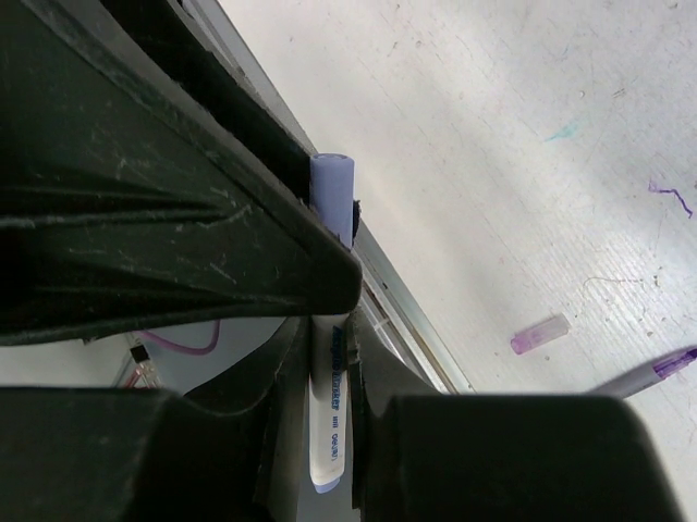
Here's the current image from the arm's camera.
Relative to the camera, the spot at x=577, y=50 sits at a depth of 0.25 metres.
Of the spot at x=609, y=226 and the spot at x=216, y=407, the more distant from the viewpoint is the spot at x=609, y=226.
Of the spot at x=347, y=323 and the spot at x=12, y=201, the lower depth value goes to the spot at x=12, y=201.
The distance between the lens and the spot at x=203, y=123 is 0.08 metres.
The spot at x=328, y=424 has a depth from the camera of 0.14 metres.
Straight-line distance, the spot at x=609, y=226 to the spot at x=328, y=424: 0.22 metres.
